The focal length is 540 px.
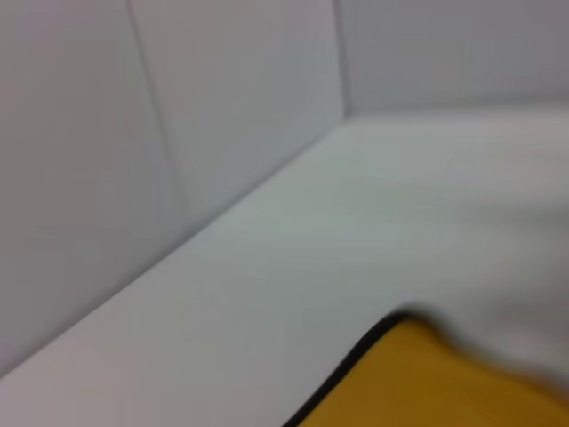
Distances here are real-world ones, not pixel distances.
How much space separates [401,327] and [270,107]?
1.168 feet

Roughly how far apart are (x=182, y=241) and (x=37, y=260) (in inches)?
6.56

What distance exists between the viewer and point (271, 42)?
2.104ft

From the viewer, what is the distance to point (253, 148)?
2.153 ft

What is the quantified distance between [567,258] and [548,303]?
0.065 metres

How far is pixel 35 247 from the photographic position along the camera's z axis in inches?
17.63

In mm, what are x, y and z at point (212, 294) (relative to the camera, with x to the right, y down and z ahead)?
(-61, 72, 493)

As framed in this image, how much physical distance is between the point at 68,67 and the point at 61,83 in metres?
0.015

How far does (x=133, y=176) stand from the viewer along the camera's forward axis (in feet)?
1.690

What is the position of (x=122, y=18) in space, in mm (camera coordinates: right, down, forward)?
(-135, -171, 473)

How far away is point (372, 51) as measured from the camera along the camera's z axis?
0.744m

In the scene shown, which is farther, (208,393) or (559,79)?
(559,79)

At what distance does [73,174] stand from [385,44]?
0.460m

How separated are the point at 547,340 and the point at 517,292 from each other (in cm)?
5.6

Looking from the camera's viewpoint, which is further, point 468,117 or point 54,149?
point 468,117

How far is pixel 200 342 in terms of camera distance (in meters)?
0.436

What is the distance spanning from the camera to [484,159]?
2.094ft

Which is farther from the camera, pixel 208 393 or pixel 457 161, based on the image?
pixel 457 161

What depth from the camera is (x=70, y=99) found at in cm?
45.0

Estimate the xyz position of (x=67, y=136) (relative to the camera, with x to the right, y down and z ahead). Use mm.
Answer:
(-175, -66, 453)

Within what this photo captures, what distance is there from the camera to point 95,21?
45.6 cm
